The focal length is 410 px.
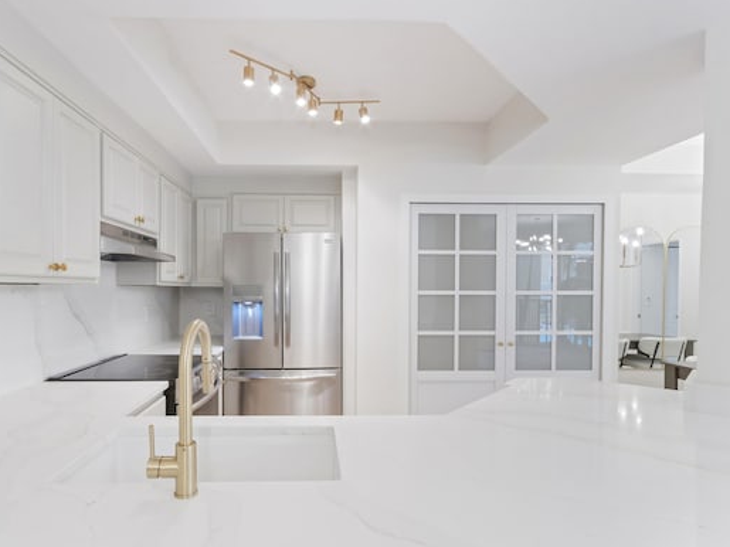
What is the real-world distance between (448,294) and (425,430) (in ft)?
7.29

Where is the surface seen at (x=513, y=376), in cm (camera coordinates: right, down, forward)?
(116, 81, 333)

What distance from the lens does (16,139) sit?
4.22 feet

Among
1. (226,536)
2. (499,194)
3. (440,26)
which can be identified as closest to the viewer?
(226,536)

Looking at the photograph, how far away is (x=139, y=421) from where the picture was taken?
3.78 ft

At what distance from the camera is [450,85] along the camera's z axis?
2606 mm

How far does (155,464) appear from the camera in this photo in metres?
0.75

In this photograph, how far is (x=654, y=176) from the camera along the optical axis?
11.7 ft

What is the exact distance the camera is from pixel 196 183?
346 cm

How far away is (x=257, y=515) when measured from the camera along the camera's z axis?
718 mm

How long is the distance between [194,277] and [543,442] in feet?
9.98

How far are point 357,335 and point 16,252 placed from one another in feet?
7.38

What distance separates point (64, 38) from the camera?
1.47 metres

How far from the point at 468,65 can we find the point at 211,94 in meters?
1.60

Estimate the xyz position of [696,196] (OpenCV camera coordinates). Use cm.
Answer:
(276, -65, 364)

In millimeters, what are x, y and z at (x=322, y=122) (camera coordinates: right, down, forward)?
(-335, -1157, 3121)

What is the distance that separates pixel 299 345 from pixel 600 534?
2.50 m

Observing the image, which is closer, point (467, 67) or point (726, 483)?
point (726, 483)

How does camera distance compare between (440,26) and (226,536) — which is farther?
(440,26)

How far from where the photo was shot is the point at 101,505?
0.73 m

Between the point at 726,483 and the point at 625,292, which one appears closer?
the point at 726,483

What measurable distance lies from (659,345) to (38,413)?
4.29 metres

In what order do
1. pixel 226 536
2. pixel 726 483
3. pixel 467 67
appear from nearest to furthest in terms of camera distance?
pixel 226 536 < pixel 726 483 < pixel 467 67
